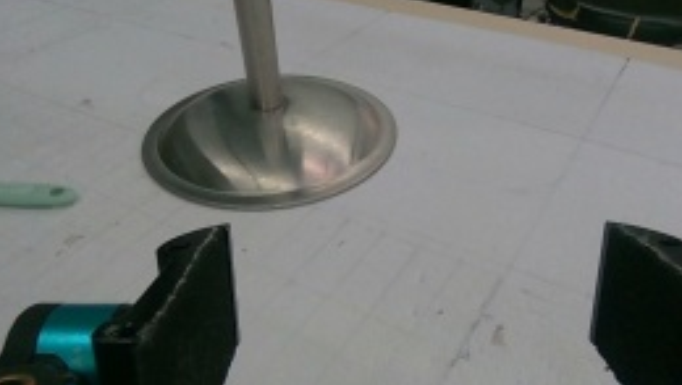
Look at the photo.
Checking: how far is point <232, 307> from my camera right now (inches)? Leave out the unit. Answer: 4.1
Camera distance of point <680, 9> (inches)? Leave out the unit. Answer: 41.2
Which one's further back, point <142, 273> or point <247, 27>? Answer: point <247, 27>
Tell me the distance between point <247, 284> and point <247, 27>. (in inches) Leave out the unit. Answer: 5.4
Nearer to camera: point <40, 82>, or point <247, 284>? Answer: point <247, 284>
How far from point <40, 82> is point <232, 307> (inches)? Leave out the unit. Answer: 14.8
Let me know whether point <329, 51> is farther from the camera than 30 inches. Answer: No
